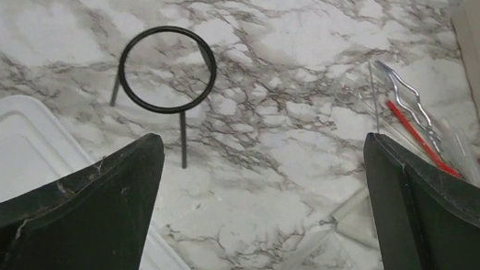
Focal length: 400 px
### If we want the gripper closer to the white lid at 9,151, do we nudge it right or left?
left

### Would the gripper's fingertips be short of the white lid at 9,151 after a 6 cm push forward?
yes

